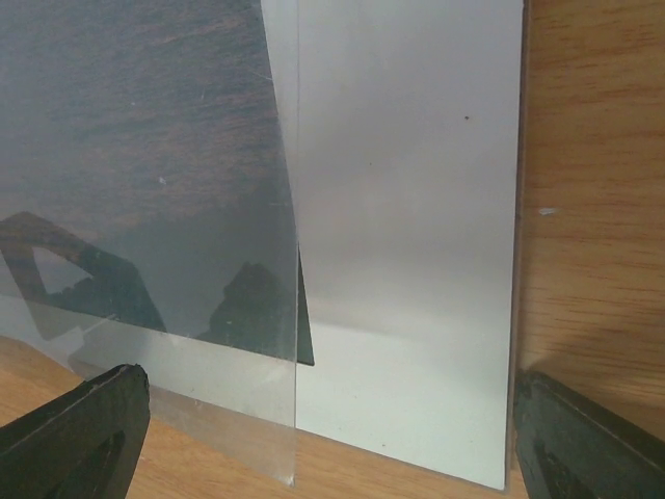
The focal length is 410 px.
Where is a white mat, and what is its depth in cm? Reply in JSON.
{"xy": [416, 208], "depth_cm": 9.4}
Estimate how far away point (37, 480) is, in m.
0.061
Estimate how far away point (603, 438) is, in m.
0.064
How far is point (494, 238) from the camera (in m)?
0.088
